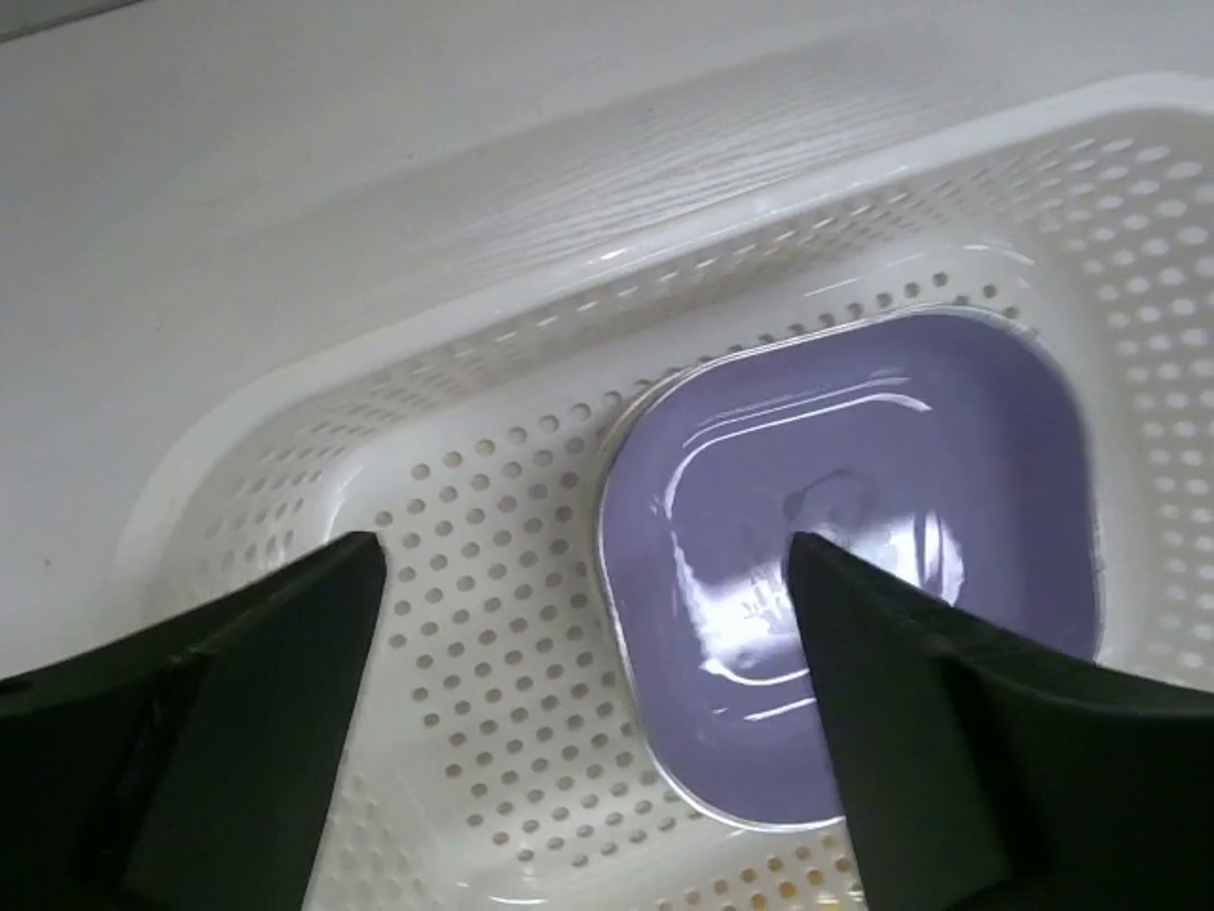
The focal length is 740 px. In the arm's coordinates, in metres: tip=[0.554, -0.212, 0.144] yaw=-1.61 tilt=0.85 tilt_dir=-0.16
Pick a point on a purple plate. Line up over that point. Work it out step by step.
Purple plate: pixel (835, 437)
Spot straight below the gripper: (553, 496)
Offset right in the picture ≈ 0.086 m
Offset up in the picture ≈ 0.021 m
Picture right, in the arm's axes = (cos(yaw), sin(yaw)) = (cos(-1.61), sin(-1.61)) = (-0.039, -0.999)
Picture up, in the arm's axes = (-sin(yaw), cos(yaw)) = (0.999, -0.039)
Move = offset right × picture right + offset up × picture up = 0.086 × (-0.039, -0.999) + 0.021 × (0.999, -0.039) = (0.018, -0.087) m
Target = tip + move = (0.554, -0.212) + (0.018, -0.087) = (0.572, -0.299) m
Length of the move = √(0.018² + (-0.087)²) = 0.089 m
Already lined up (within 0.02 m)? 0.089 ≥ 0.02, so no
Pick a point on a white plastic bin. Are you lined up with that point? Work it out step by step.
White plastic bin: pixel (475, 627)
Spot straight below the gripper: (553, 496)
Offset right in the picture ≈ -0.028 m
Offset up in the picture ≈ -0.046 m
Picture right, in the arm's axes = (cos(yaw), sin(yaw)) = (cos(-1.61), sin(-1.61)) = (-0.039, -0.999)
Picture up, in the arm's axes = (-sin(yaw), cos(yaw)) = (0.999, -0.039)
Move = offset right × picture right + offset up × picture up = -0.028 × (-0.039, -0.999) + (-0.046) × (0.999, -0.039) = (-0.045, 0.030) m
Target = tip + move = (0.554, -0.212) + (-0.045, 0.030) = (0.509, -0.182) m
Length of the move = √((-0.045)² + 0.030²) = 0.054 m
Lined up (within 0.02 m)? 0.054 ≥ 0.02, so no
